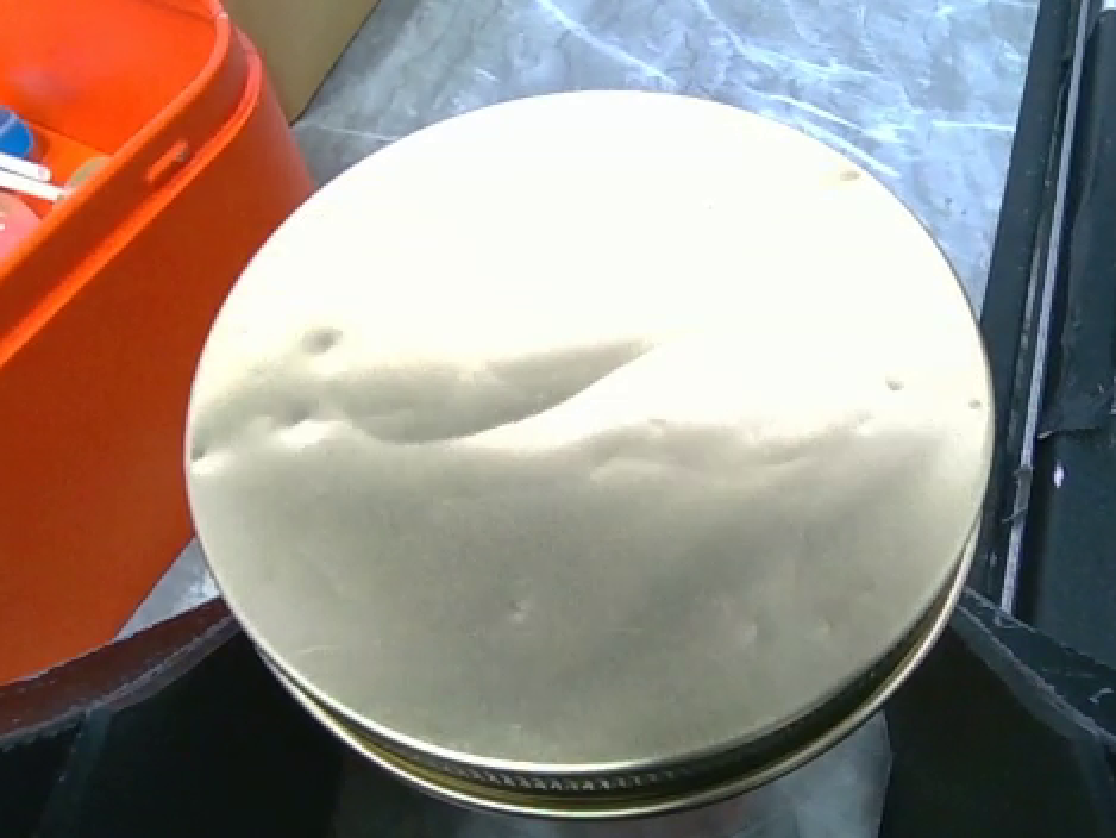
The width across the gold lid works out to 0.075 m.
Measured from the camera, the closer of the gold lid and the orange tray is the gold lid.
